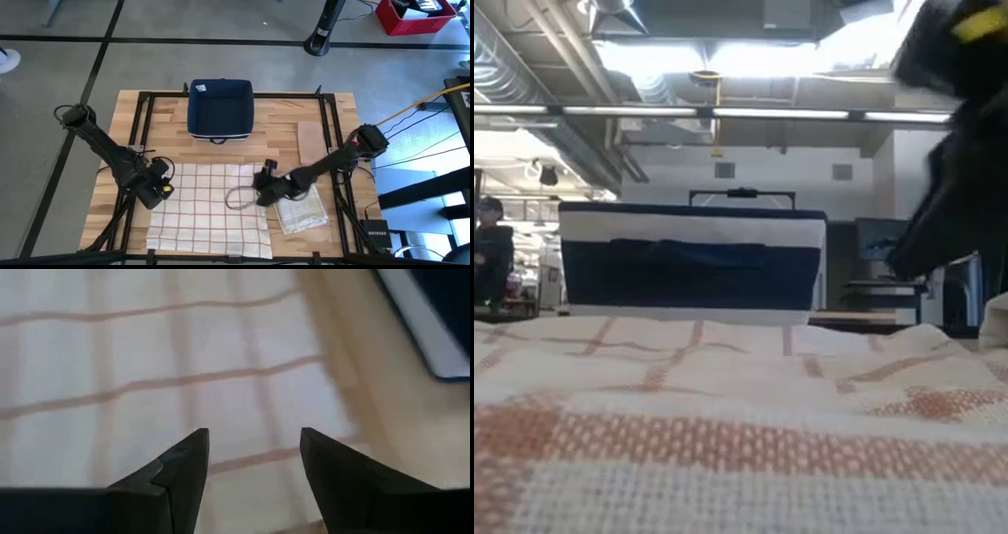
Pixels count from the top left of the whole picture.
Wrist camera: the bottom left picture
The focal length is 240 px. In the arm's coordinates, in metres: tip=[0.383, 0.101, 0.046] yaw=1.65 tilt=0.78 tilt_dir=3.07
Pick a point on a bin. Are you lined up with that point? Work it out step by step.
Bin: at (441, 313)
Spot straight below the gripper: (237, 462)
Offset right in the image: about 0.179 m
Offset up in the image: about 0.130 m
Image right, in the arm's axes = (cos(yaw), sin(yaw)) = (cos(1.65), sin(1.65)) = (-0.079, 0.997)
Image up, in the arm's axes = (-sin(yaw), cos(yaw)) = (-0.997, -0.079)
Move = offset right * image right + offset up * image up = 0.179 * (-0.079, 0.997) + 0.130 * (-0.997, -0.079) = (-0.144, 0.168) m
Target = tip + move = (0.383, 0.101) + (-0.144, 0.168) = (0.239, 0.269) m
Length of the move = sqrt((-0.144)^2 + 0.168^2) = 0.221 m
Lined up (within 0.02 m)? 0.221 >= 0.02, so no
